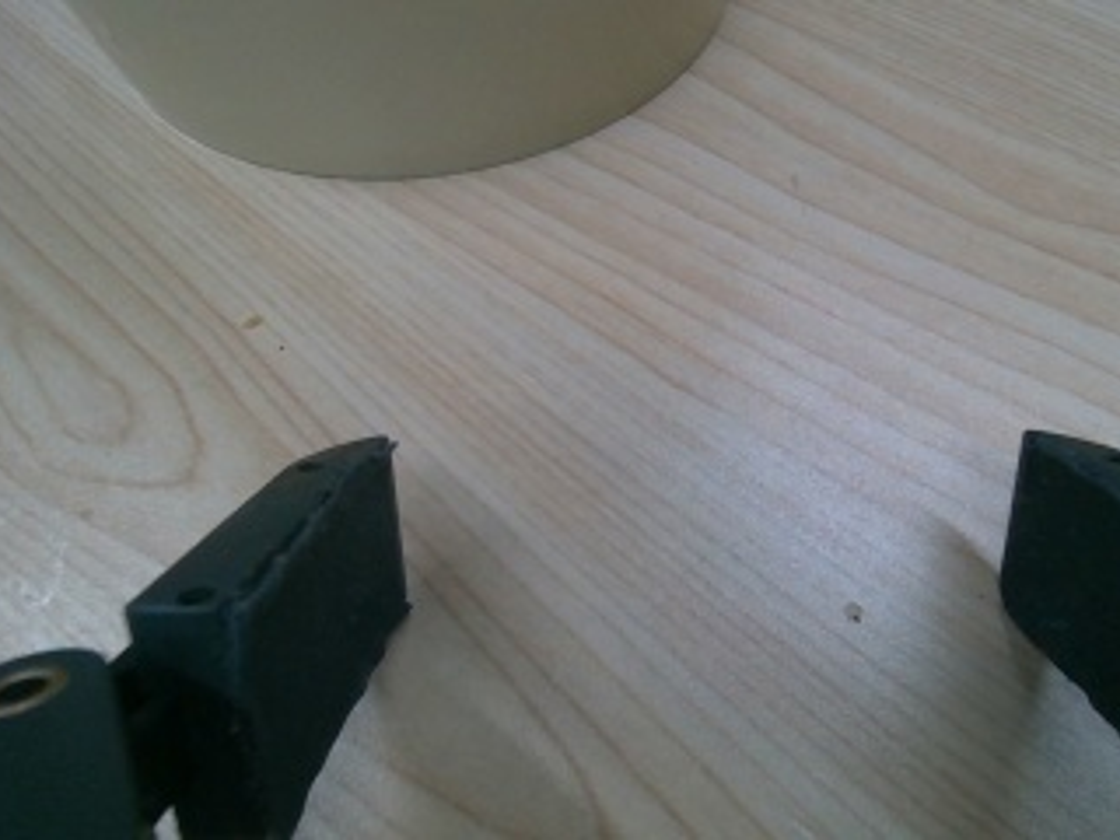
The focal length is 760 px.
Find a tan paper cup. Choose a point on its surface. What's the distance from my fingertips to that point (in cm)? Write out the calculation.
Where the fingertips would meet: pixel (699, 463), depth ≈ 11.2 cm
Tan paper cup: pixel (358, 89), depth ≈ 12.1 cm
Ahead = object depth − fingertip depth = 12.1 − 11.2 = 0.9 cm
Right of the fingertips ≈ -5.4 cm
Down from the fingertips ≈ -5.9 cm
Total distance = √(ahead² + right² + down²) = √(0.9² + (-5.4)² + (-5.9)²) = 8.0 cm
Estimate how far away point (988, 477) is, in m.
0.109
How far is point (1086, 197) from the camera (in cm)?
13.6
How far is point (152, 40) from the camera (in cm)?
12.0
